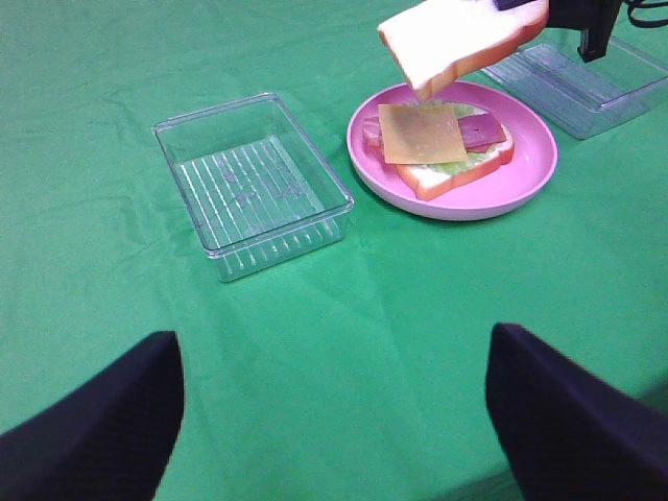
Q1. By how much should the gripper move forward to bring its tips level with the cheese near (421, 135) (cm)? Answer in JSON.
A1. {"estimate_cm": 42.4}

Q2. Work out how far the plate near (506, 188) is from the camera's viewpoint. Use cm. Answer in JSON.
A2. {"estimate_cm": 51.6}

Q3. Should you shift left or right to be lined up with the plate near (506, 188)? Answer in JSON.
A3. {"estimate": "right"}

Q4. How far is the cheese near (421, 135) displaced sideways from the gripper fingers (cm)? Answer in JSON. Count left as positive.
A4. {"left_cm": -9.7}

